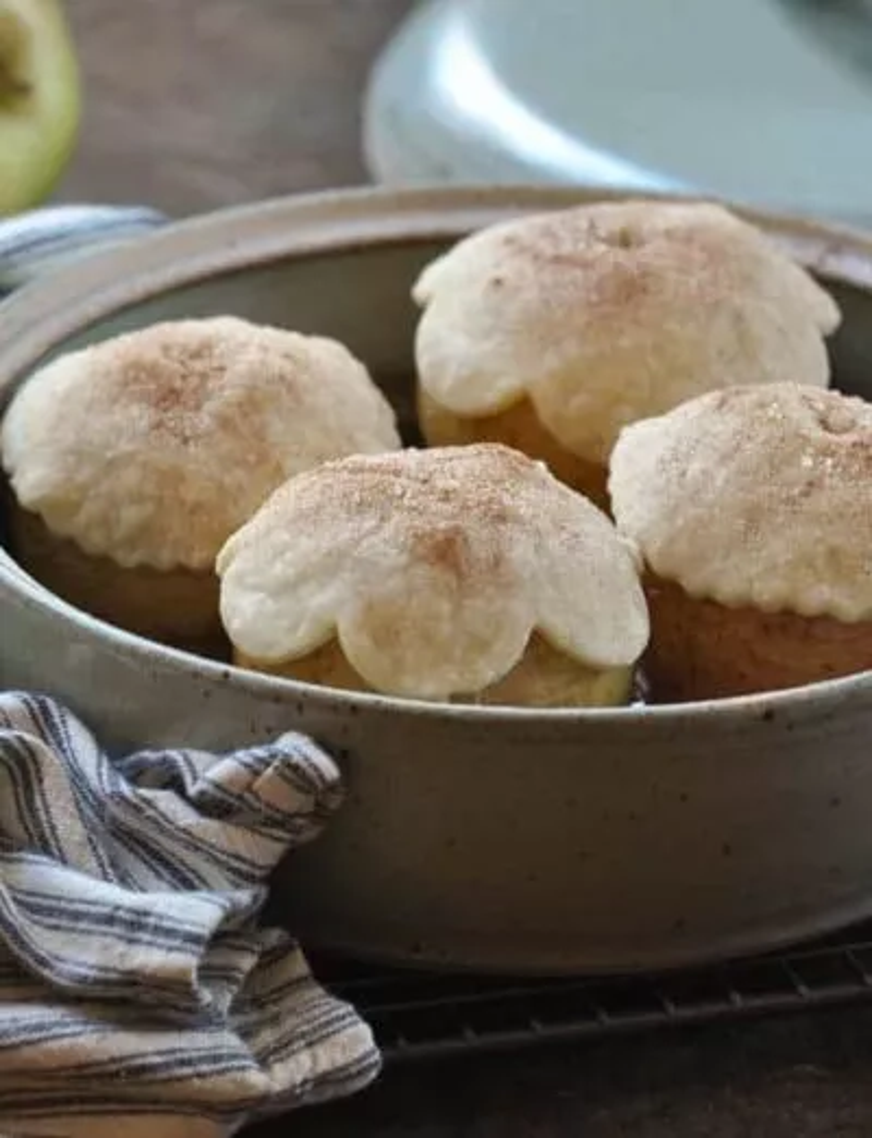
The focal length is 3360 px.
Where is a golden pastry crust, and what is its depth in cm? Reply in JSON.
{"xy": [432, 572], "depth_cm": 63.4}
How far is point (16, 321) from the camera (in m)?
0.758
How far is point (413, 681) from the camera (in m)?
0.629
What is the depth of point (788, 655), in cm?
67.0
